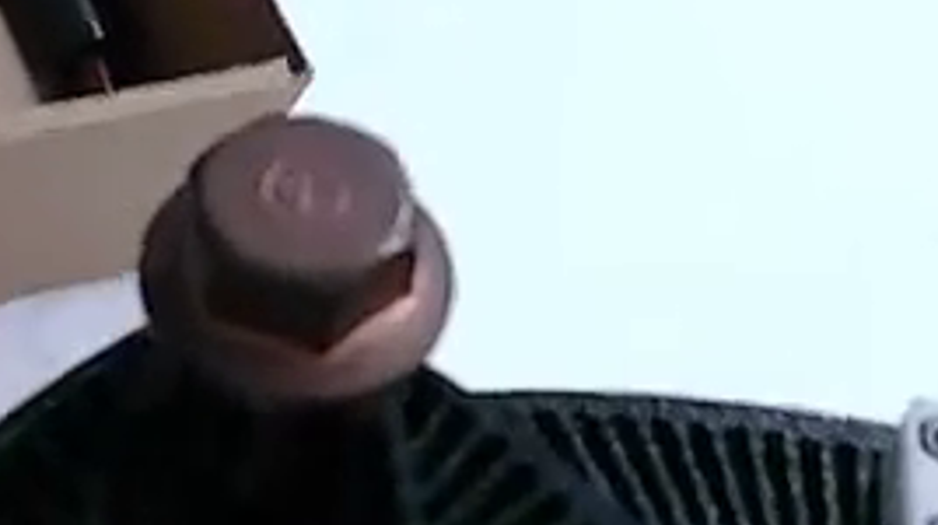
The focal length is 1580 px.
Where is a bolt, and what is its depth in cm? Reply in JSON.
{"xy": [299, 250], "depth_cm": 11.1}
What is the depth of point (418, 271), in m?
0.119
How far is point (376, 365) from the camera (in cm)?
11.5
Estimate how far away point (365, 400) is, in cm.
11.7
